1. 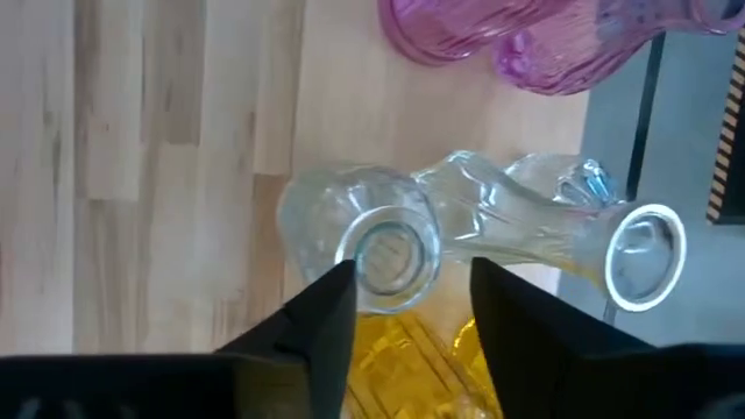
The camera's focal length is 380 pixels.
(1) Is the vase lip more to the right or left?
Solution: right
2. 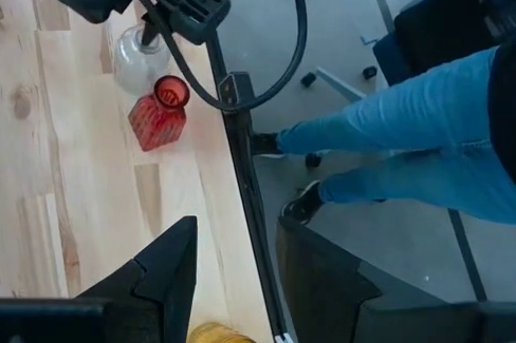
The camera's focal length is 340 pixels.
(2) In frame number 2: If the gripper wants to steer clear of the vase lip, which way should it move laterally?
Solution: right
